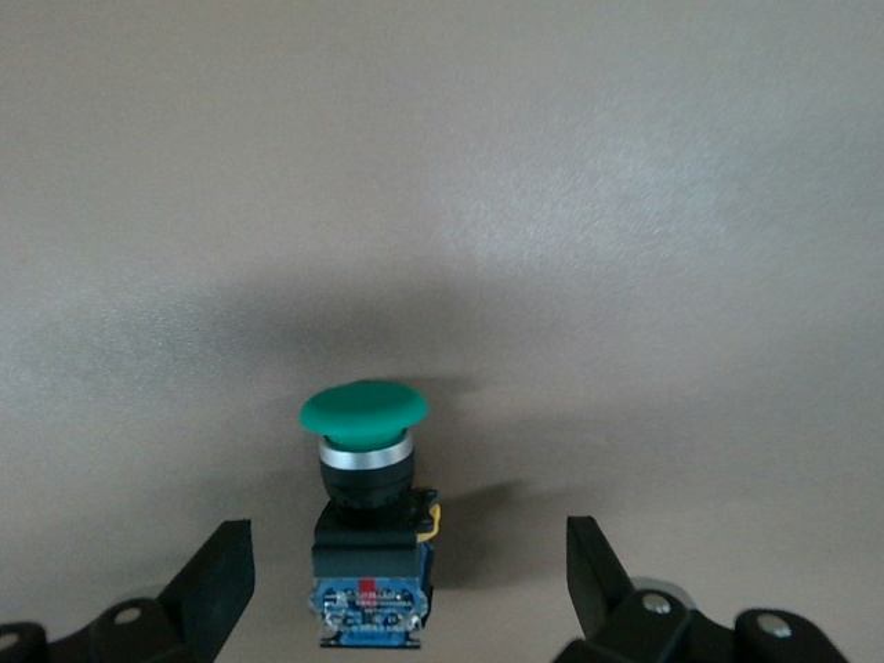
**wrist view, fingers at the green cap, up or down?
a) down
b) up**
b

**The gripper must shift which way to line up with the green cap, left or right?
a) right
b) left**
b

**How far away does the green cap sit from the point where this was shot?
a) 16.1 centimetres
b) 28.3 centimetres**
a

